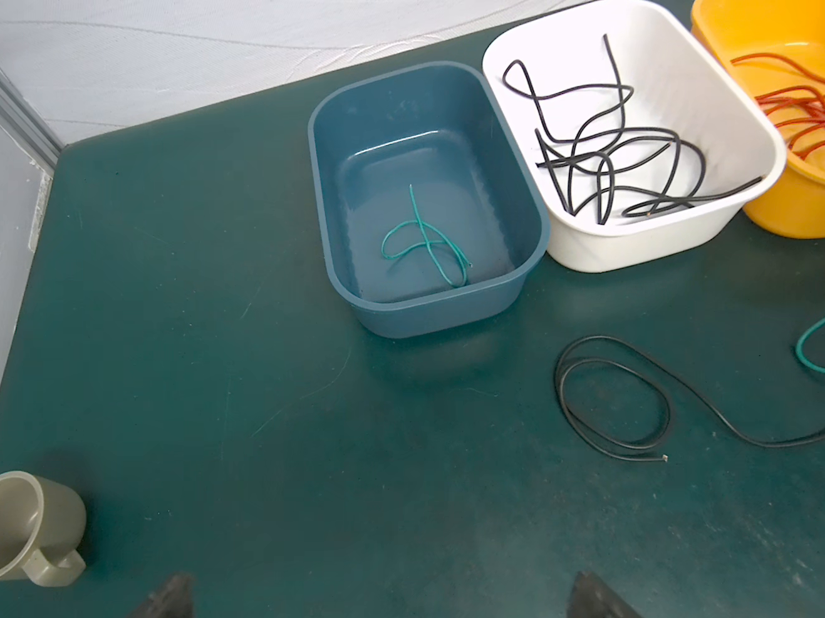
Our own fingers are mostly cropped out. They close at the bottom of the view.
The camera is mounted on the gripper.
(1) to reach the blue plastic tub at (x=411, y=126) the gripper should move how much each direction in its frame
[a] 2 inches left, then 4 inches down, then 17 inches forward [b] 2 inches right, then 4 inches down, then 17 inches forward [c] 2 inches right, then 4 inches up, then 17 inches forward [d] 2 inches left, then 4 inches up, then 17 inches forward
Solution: [c]
